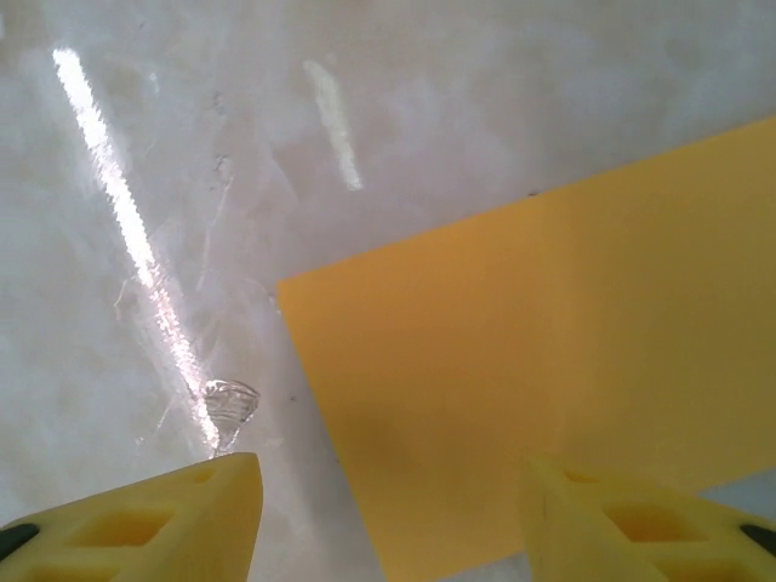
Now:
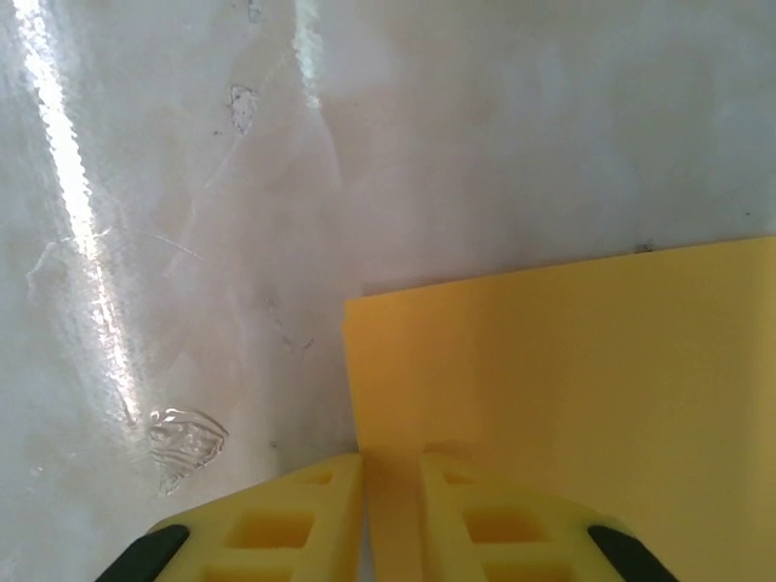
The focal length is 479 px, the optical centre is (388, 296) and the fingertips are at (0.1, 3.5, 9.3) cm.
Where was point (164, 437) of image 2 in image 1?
[216, 402]
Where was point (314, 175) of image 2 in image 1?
[279, 200]
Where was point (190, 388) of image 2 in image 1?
[228, 365]
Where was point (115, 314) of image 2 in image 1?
[171, 321]
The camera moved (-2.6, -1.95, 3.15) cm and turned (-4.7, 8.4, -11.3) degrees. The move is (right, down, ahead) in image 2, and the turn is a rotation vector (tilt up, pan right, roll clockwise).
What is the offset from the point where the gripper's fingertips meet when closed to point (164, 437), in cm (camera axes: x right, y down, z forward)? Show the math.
In image 1: (216, 402)
Lens distortion: small
Without the rotation = (216, 402) rotated by (4.7, -8.4, 11.3) degrees = (120, 323)
Disparity in y = 323 − 437 = -114 px
Pixels from centre = 323 − 296 = 27 px
Depth = (focal length × move down − pixels from centre × move ahead) ÷ disparity = (479 × (-1.95) − 27 × 3.15) ÷ (-114) = (-934.05 − 85.05) ÷ (-114) = -1019.1 ÷ (-114) = 8.9 cm
Right of the camera = (x − centre x) × depth ÷ focal length = (164 − 388) × 8.9 ÷ 479 = -4.2 cm
Down from the camera = (y − centre y) × depth ÷ focal length = (437 − 296) × 8.9 ÷ 479 = 2.6 cm
Offset = (right, down, depth) − fingertips = (-4.2, 2.6, 8.9) − (0.1, 3.5, 9.3) = (-4.3, -0.9, -0.4) cm
Between the fingers? maybe
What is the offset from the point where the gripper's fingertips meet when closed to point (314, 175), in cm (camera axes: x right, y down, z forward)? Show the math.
In image 1: (279, 200)
Lens distortion: small
Without the rotation = (279, 200) rotated by (4.7, -8.4, 11.3) degrees = (226, 125)
Disparity in x = 226 − 314 = -88 px
Pixels from centre = 226 − 388 = -162 px
Depth = (focal length × move right − pixels from centre × move ahead) ÷ disparity = (479 × (-2.6) − (-162) × 3.15) ÷ (-88) = (-1245.4 − (-510.3)) ÷ (-88) = -735.1 ÷ (-88) = 8.4 cm
Right of the camera = (x − centre x) × depth ÷ focal length = (314 − 388) × 8.4 ÷ 479 = -1.3 cm
Down from the camera = (y − centre y) × depth ÷ focal length = (175 − 296) × 8.4 ÷ 479 = -2.1 cm
Offset = (right, down, depth) − fingertips = (-1.3, -2.1, 8.4) − (0.1, 3.5, 9.3) = (-1.4, -5.6, -0.9) cm
Between the fingers? no
